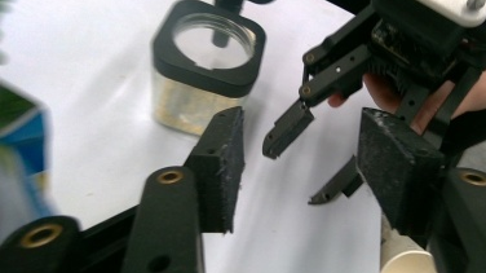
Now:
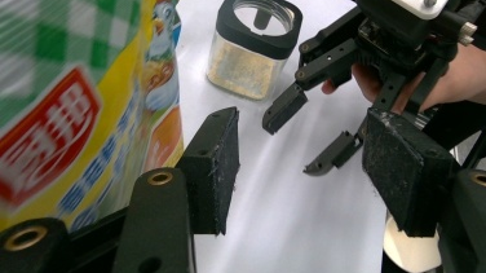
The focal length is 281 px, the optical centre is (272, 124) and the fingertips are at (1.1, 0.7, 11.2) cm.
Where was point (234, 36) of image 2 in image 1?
[177, 74]
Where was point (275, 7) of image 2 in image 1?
[232, 26]
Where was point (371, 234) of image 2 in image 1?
out of view
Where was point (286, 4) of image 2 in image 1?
[244, 22]
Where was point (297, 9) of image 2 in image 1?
[259, 28]
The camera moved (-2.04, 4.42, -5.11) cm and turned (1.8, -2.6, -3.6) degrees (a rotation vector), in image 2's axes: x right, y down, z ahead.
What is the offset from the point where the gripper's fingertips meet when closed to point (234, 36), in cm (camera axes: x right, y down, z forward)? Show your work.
Same point in image 1: (177, 74)
Lens distortion: small
Without the rotation = (177, 74) rotated by (-1.8, 2.6, 3.6) degrees = (194, 78)
Parallax in y = 78 - 36 = 42 px
Pixels from centre = 78 - 124 = -46 px
Depth = (focal length * move down - pixels from centre * move ahead) / parallax = (281 * 4.42 - (-46) * (-5.11)) / 42 = (1242.02 - 235.06) / 42 = 1006.96 / 42 = 24.0 cm
Right of the camera = (x - centre x) * depth / focal length = (234 - 272) * 24.0 / 281 = -3.2 cm
Down from the camera = (y - centre y) * depth / focal length = (36 - 124) * 24.0 / 281 = -7.5 cm
Offset = (right, down, depth) - fingertips = (-3.2, -7.5, 24.0) - (1.1, 0.7, 11.2) = (-4.3, -8.2, 12.8) cm
If I closed now, would that point be between the fingertips? no
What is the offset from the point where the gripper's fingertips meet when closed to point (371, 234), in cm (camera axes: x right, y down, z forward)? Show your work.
Same point in image 1: out of view, so can't triangulate
Estimated depth ~ 26.4 cm
Right of the camera = (x - centre x) * depth / focal length = (371 - 272) * 26.4 / 281 = 9.3 cm
Down from the camera = (y - centre y) * depth / focal length = (234 - 124) * 26.4 / 281 = 10.3 cm
Offset = (right, down, depth) - fingertips = (9.3, 10.3, 26.4) - (1.1, 0.7, 11.2) = (8.2, 9.6, 15.2) cm
If I closed now, would that point be between the fingertips? no
